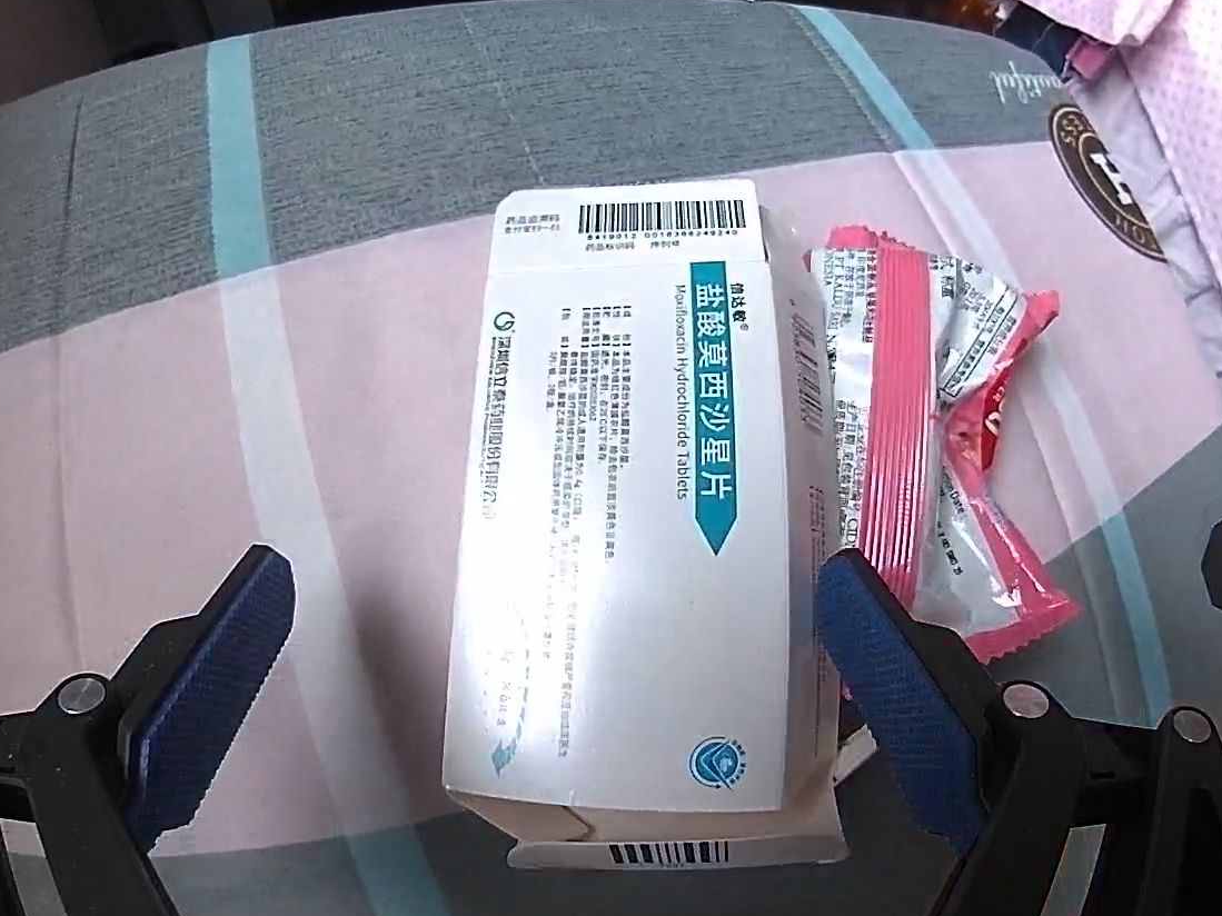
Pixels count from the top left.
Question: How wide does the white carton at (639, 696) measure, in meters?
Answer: 0.069

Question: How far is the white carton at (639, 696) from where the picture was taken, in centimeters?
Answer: 10.1

